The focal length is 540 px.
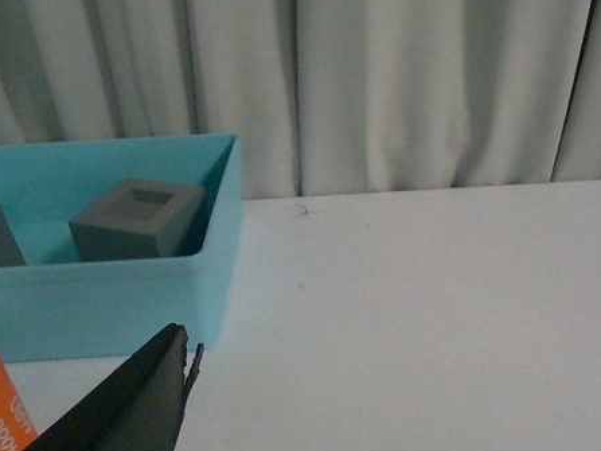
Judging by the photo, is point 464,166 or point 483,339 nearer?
point 483,339

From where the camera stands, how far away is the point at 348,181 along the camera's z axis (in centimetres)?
67.8

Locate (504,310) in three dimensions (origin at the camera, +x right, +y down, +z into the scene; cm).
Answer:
(19.2, 8.0, 49.3)

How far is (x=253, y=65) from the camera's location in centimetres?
59.0

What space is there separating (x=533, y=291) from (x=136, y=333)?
36.9cm

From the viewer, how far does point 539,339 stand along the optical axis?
0.459 m

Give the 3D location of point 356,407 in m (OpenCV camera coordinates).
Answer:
(0.044, 0.139, 0.414)

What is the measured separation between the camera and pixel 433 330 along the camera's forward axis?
1.567ft

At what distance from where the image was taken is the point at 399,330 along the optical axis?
48.1cm

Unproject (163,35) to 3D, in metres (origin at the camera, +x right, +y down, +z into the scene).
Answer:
(-0.142, -0.198, 0.560)

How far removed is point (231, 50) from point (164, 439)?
0.537 metres

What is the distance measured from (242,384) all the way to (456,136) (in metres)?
0.399

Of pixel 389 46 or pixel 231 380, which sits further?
pixel 389 46

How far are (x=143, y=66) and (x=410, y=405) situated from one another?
1.416ft

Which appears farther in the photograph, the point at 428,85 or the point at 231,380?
the point at 428,85

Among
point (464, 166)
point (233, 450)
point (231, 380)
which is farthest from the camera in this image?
point (464, 166)

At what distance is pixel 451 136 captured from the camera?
648 millimetres

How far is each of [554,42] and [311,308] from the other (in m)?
0.385

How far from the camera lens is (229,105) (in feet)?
2.004

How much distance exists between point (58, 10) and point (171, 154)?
18.1 centimetres

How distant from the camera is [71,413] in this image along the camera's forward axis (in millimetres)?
78

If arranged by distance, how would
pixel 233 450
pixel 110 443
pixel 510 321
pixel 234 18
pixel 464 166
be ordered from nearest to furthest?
pixel 110 443 → pixel 233 450 → pixel 510 321 → pixel 234 18 → pixel 464 166

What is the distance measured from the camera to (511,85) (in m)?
0.589
